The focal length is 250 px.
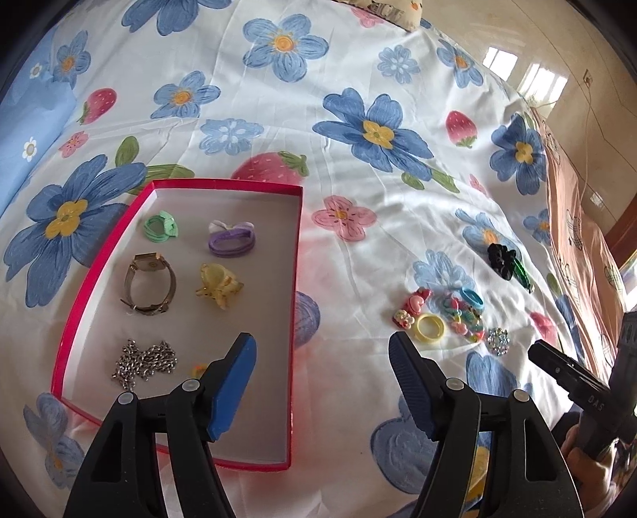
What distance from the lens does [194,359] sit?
17.1cm

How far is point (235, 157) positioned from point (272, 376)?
0.33 m

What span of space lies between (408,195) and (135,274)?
40.0 centimetres

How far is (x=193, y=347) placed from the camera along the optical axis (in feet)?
0.58

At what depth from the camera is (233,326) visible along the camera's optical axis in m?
0.20

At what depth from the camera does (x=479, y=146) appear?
544 millimetres

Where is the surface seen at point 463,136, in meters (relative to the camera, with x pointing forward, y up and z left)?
(0.527, 0.379, -0.392)

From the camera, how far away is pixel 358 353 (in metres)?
0.20

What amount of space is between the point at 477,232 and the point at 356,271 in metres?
0.29

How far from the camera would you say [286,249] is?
25.6 cm

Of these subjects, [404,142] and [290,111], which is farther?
[404,142]

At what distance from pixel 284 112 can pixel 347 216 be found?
29.2 centimetres

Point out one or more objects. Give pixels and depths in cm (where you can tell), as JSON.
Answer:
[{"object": "red-rimmed box", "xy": [291, 255]}, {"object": "silver chain", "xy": [145, 360]}, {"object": "pink blanket", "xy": [577, 222]}, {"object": "green hair tie", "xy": [161, 228]}, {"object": "watch", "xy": [149, 284], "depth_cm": 19.9}]

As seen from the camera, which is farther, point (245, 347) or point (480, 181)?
point (480, 181)

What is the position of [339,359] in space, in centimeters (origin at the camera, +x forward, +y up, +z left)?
(19.5, -7.2, -1.4)

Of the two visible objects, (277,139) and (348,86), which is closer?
(277,139)

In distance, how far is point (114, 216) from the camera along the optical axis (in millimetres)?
222

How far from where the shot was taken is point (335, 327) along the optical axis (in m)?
0.21
